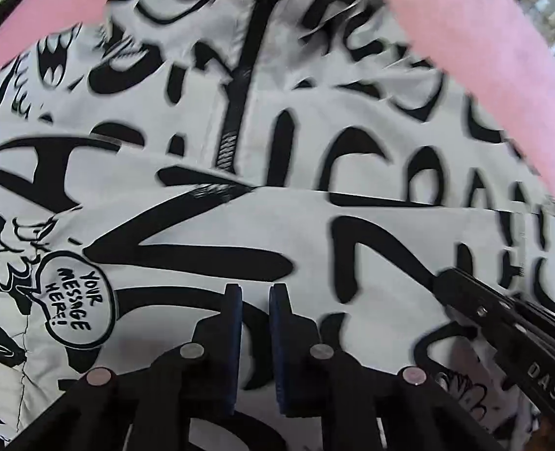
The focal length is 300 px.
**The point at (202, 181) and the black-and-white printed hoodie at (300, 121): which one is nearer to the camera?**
The point at (202, 181)

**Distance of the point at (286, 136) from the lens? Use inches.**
7.0 in

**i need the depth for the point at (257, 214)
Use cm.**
14.9 cm

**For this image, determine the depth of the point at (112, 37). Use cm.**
17.1 cm

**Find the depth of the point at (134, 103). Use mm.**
166 mm

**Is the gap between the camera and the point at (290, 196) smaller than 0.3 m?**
Yes

